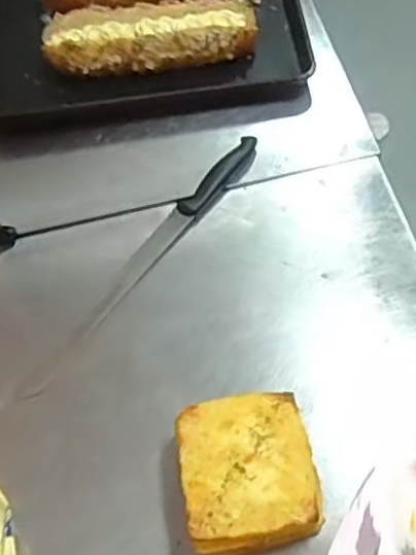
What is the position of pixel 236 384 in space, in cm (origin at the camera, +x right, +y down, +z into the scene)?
(2.9, 10.8, 69.2)

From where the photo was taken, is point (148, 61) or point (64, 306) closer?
point (64, 306)

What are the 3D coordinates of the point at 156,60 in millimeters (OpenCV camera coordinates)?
(-63, -268, 853)

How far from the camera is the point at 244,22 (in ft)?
2.828

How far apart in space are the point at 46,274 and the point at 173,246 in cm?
13.9

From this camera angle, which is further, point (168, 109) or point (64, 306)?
point (168, 109)

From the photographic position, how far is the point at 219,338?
0.719 m

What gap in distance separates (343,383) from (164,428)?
0.597 feet

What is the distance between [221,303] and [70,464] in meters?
0.223

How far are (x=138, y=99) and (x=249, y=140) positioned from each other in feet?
0.485

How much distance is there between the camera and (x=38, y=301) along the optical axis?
0.733m

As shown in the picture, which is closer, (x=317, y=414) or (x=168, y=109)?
(x=317, y=414)

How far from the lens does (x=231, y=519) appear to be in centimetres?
55.5

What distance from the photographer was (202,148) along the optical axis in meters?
0.839

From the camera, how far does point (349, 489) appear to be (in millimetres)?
624

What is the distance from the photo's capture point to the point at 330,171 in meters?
0.802

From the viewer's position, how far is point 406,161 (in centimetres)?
186.9

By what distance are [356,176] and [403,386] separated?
25.7 cm

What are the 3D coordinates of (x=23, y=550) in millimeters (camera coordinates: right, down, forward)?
(-162, 241, 620)

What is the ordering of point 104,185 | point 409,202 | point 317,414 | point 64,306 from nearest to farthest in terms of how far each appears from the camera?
point 317,414 → point 64,306 → point 104,185 → point 409,202

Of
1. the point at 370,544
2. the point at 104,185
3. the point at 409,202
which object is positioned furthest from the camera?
the point at 409,202

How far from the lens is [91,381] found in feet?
2.270

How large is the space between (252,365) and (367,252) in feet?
0.585
